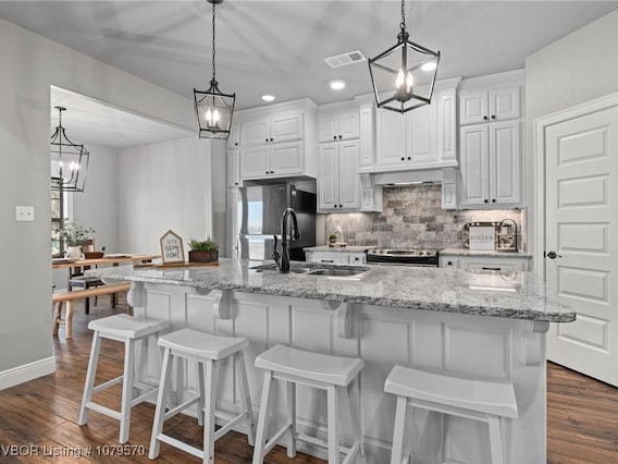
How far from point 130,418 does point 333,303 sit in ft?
4.73

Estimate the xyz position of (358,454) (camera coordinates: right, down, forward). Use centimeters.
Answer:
(23, 104, 167)

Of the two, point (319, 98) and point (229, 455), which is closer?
point (229, 455)

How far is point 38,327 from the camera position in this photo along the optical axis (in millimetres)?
3006

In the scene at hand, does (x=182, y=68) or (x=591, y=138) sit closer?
(x=591, y=138)

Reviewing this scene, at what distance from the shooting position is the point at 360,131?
14.3 ft

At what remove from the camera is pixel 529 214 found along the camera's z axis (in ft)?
11.2

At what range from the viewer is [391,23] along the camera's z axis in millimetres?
2799

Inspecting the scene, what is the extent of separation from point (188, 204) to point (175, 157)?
89cm

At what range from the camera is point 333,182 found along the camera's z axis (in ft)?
15.1

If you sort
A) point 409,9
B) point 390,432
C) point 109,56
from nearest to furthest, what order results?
point 390,432 → point 409,9 → point 109,56

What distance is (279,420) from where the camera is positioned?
1966 millimetres

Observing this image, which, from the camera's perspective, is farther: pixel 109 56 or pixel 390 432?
pixel 109 56

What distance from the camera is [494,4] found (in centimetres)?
256

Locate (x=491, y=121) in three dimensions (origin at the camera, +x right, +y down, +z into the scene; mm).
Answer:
(1917, -1159, 3703)

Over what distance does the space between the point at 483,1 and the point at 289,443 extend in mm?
3117

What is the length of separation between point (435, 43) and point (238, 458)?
339 centimetres

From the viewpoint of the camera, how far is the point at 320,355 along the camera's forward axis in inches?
65.2

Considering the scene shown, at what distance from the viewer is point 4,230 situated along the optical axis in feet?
9.24

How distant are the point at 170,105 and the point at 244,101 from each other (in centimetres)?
89

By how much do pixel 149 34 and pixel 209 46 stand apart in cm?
48

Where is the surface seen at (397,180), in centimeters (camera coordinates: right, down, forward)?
(106, -62, 426)

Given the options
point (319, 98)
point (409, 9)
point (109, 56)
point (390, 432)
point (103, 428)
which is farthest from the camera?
point (319, 98)
